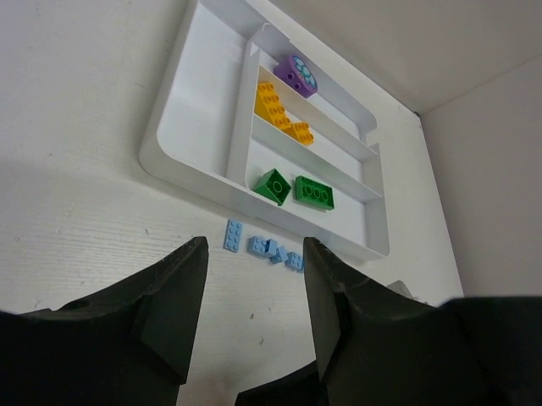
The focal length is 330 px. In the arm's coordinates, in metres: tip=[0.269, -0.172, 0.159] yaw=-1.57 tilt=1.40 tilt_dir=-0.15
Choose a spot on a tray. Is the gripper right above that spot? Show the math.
Tray: at (182, 127)
Spot straight below the gripper: (135, 296)
Error right in the picture ~ 0.015 m
Error up in the picture ~ 0.172 m
Picture right, in the arm's axes = (cos(yaw), sin(yaw)) = (cos(-1.57), sin(-1.57)) = (0.001, -1.000)
Picture up, in the arm's axes = (-sin(yaw), cos(yaw)) = (1.000, 0.001)
Move = error right * picture right + error up * picture up = 0.015 * (0.001, -1.000) + 0.172 * (1.000, 0.001) = (0.172, -0.015) m
New position = tip + move = (0.269, -0.172) + (0.172, -0.015) = (0.441, -0.187) m
Distance to move = sqrt(0.172**2 + (-0.015)**2) = 0.173 m
Lined up (within 0.02 m)? 0.173 >= 0.02, so no
